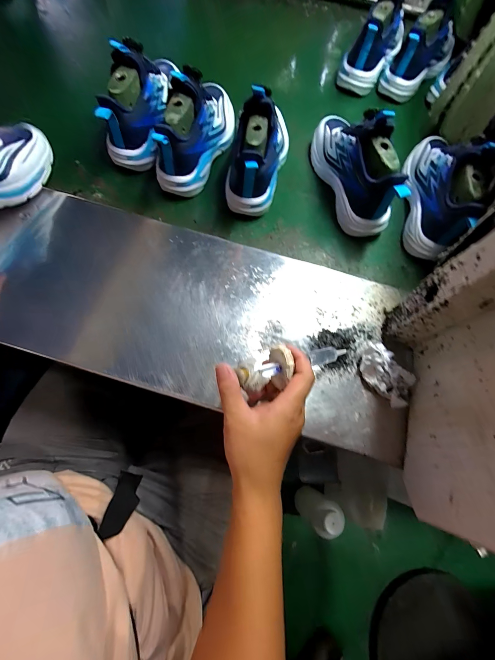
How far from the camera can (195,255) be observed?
1.331 feet

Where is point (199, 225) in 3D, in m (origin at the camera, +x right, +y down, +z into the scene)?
(-0.078, -0.170, 0.455)

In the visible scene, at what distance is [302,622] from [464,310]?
3.494 feet

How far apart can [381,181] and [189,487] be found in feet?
1.749

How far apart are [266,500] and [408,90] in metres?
0.805

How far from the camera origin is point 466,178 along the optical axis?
38.0 cm

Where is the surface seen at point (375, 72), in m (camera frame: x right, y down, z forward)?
(0.265, -0.532, 0.578)

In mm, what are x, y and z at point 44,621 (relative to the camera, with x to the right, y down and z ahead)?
(-113, 163, 156)

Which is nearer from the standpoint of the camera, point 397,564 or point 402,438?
point 402,438

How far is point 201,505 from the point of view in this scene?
1.383 ft

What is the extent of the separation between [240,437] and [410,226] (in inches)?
16.68

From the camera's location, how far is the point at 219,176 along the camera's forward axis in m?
0.504

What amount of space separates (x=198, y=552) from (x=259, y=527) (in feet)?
0.711

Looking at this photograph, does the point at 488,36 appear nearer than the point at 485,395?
No

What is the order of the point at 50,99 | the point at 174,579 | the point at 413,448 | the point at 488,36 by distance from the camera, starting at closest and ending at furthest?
the point at 413,448, the point at 174,579, the point at 488,36, the point at 50,99

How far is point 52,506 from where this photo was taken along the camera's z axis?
24.5cm

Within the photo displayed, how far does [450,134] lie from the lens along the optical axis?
47.7cm

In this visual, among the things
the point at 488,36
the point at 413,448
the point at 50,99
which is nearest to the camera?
the point at 413,448

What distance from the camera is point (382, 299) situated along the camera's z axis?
39.8cm

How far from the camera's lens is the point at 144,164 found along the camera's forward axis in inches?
18.96

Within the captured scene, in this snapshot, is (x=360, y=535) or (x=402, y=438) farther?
(x=360, y=535)

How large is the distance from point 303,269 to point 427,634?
1.184 meters

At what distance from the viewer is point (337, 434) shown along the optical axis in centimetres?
33.1
